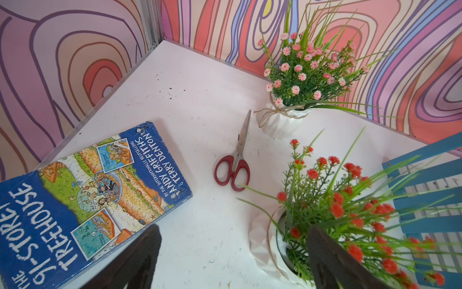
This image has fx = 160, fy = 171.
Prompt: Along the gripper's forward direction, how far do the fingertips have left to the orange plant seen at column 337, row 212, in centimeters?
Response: 2.0 cm

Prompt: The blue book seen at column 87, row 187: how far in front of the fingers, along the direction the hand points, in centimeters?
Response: 10.1 cm

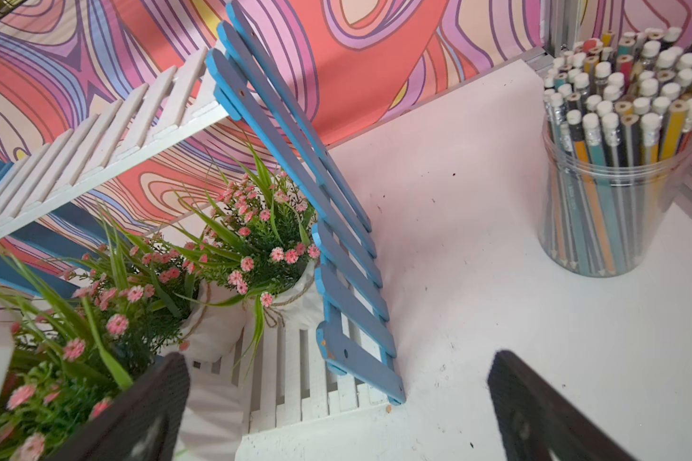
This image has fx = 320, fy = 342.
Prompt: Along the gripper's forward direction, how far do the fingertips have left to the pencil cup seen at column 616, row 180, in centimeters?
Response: 12.5 cm

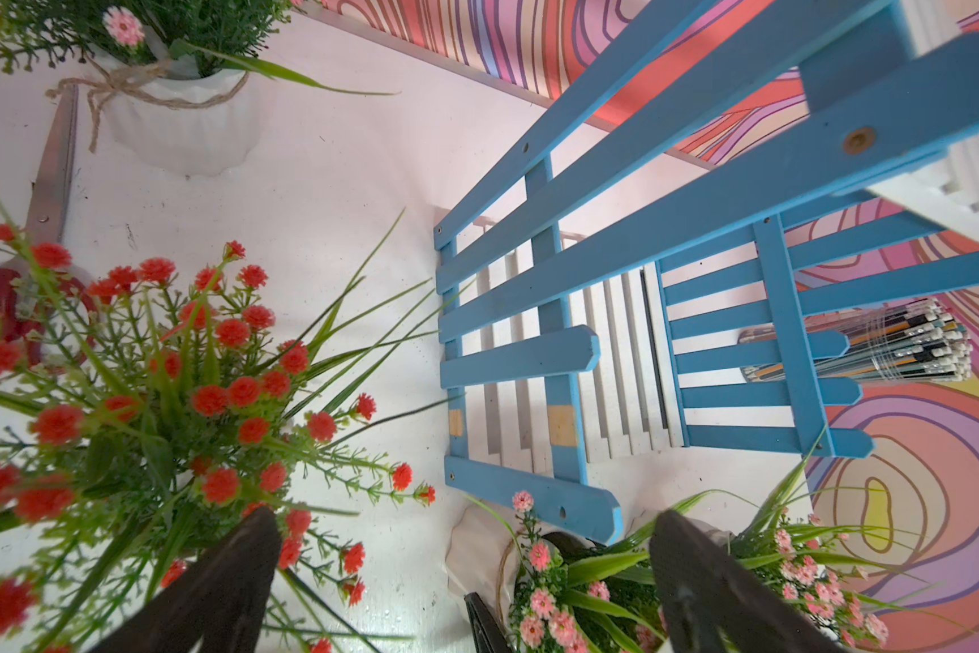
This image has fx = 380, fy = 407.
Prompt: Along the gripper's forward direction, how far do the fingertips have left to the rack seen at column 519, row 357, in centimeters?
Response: 12.6 cm

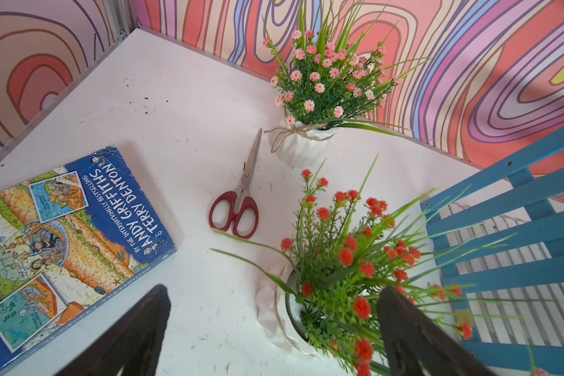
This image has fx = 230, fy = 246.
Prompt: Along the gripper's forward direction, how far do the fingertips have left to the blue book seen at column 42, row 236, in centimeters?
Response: 9.9 cm

